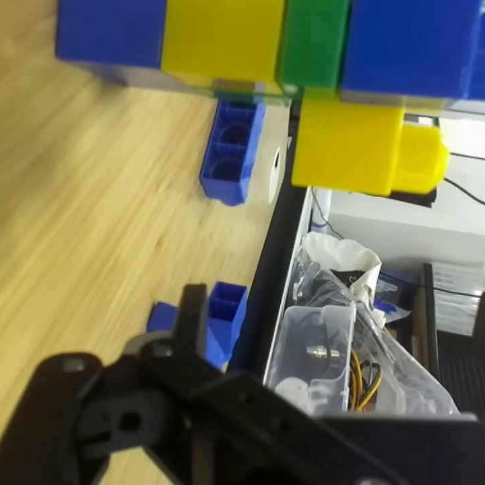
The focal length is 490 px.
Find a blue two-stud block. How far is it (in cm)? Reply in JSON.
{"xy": [237, 128], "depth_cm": 38.7}
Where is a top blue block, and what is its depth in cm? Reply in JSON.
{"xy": [111, 29], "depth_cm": 17.2}
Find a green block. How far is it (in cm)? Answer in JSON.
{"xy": [314, 25], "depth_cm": 16.0}
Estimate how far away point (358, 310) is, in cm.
108.5
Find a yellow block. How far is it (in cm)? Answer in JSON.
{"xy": [221, 32], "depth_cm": 16.6}
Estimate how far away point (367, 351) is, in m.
1.069
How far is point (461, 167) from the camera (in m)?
2.271
